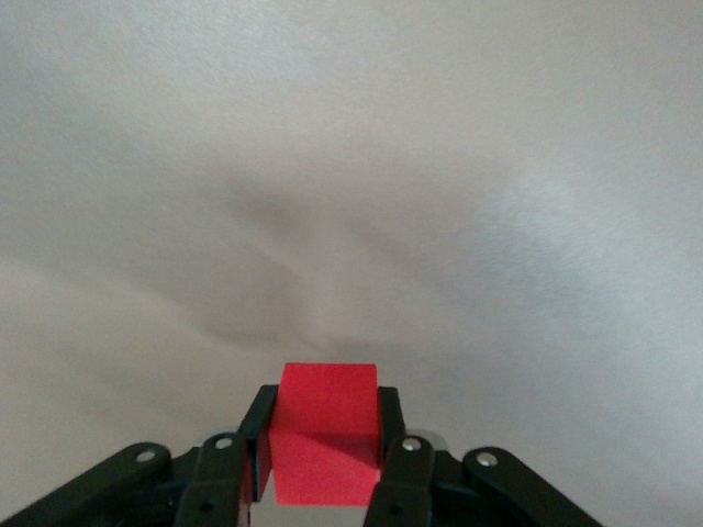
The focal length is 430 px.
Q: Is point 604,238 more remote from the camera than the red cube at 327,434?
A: Yes.
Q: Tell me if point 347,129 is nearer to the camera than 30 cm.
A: Yes.
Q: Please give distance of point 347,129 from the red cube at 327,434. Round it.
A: About 12 cm.
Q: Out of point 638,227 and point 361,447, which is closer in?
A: Point 361,447.
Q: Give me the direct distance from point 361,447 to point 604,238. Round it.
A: About 15 cm.
